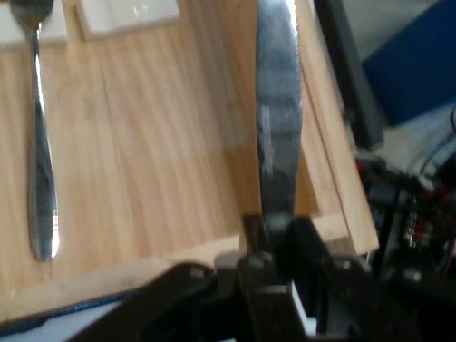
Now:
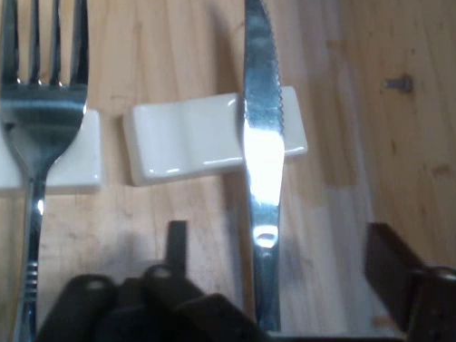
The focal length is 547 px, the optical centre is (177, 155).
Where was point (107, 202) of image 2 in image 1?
[73, 51]
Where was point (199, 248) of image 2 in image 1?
[126, 71]
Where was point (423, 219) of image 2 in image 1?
[238, 37]
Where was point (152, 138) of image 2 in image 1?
[92, 12]
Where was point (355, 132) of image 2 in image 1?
[210, 4]
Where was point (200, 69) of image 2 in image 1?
out of view
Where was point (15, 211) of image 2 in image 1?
[24, 58]
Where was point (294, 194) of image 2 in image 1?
[177, 40]
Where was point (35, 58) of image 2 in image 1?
out of view
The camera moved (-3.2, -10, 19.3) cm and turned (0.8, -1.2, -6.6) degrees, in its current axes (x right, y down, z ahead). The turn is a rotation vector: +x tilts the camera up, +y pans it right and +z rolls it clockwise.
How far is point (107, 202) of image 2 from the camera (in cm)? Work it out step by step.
Match in image 1: (73, 51)
Lens distortion: small
Corrected for the turn = (73, 51) rotated by (-0.8, 1.2, 6.6) degrees = (97, 49)
Shift in y = 49 - 202 = -153 px
Pixels from centre = 49 - 155 = -106 px
Depth = (focal length * move down - pixels from centre * move ahead) / shift = (547 * (-10) - (-106) * 19.3) / (-153) = (-5470 - (-2045.8)) / (-153) = -3424.2 / (-153) = 22.4 cm
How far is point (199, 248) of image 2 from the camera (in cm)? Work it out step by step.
Match in image 1: (126, 71)
Lens distortion: small
Corrected for the turn = (126, 71) rotated by (-0.8, 1.2, 6.6) degrees = (147, 74)
Shift in y = 74 - 248 = -174 px
Pixels from centre = 74 - 155 = -81 px
Depth = (focal length * move down - pixels from centre * move ahead) / shift = (547 * (-10) - (-81) * 19.3) / (-174) = (-5470 - (-1563.3)) / (-174) = -3906.7 / (-174) = 22.5 cm
